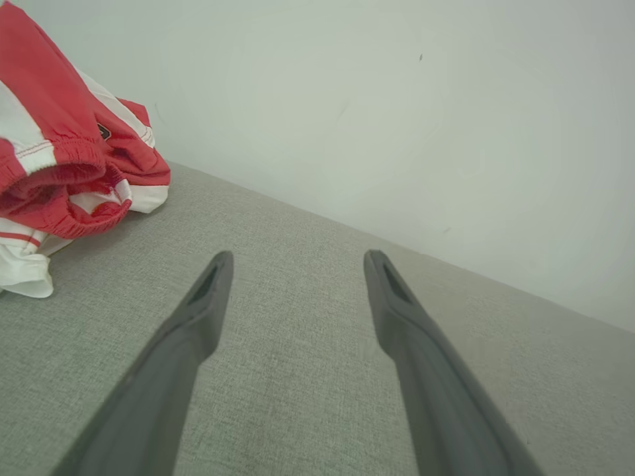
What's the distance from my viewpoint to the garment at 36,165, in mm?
185
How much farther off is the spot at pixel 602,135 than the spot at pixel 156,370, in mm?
476
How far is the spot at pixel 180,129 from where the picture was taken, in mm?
589
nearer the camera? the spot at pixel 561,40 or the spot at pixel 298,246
spot at pixel 298,246
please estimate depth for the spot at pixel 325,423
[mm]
198
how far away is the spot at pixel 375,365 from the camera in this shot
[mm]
248
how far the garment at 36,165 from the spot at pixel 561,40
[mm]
663
